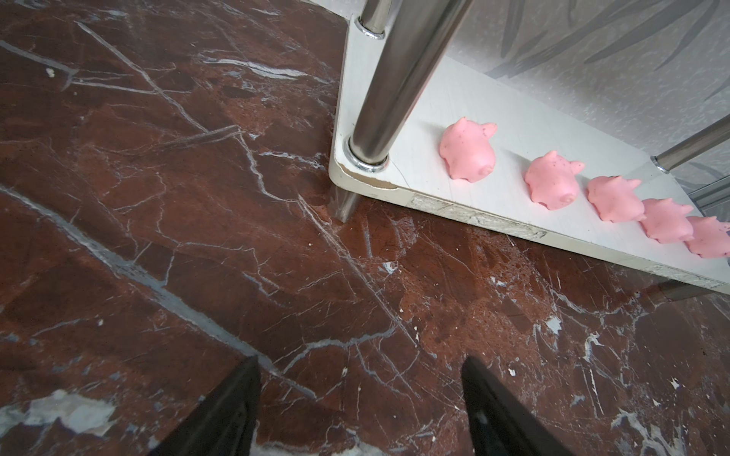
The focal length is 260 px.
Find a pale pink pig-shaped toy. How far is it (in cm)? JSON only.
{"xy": [465, 149], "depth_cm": 17.1}
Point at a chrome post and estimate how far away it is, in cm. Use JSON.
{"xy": [429, 19], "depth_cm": 9.8}
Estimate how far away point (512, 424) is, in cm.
6.4
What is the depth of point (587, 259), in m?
0.314
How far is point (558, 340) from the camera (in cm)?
23.7
